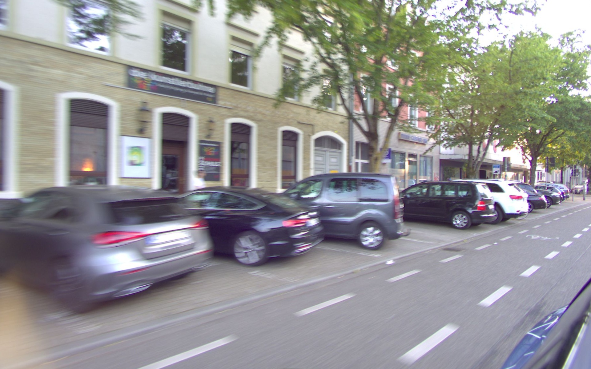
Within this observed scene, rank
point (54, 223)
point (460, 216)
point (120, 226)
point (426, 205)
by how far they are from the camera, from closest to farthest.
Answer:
point (120, 226) < point (54, 223) < point (460, 216) < point (426, 205)

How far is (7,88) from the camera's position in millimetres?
7470

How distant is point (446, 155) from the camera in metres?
22.8

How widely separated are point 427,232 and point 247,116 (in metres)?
7.56

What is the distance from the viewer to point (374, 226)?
285 inches

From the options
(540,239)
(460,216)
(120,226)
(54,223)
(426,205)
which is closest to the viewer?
(120,226)

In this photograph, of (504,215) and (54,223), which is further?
(504,215)

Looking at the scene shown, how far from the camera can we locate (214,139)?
36.1ft

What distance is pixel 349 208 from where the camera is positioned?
7373 millimetres

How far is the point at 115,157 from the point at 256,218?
5783 mm

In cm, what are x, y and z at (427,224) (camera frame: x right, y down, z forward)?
(495, 154, 1117)

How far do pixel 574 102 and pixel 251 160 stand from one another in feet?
61.4

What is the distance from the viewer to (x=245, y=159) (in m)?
12.7

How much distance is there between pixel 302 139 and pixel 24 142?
9476mm

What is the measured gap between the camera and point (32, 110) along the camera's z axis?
305 inches

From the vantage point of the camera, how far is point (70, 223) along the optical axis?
375 centimetres

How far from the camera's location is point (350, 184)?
7523 mm

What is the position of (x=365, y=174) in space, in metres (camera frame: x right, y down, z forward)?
(1.79, -0.14, 7.37)

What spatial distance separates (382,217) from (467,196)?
546 centimetres

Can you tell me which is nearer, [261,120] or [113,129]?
[113,129]

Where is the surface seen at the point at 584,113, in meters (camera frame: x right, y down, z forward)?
(17.37, -3.89, 18.15)

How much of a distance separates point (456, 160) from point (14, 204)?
87.6 feet

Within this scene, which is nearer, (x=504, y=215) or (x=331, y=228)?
(x=331, y=228)
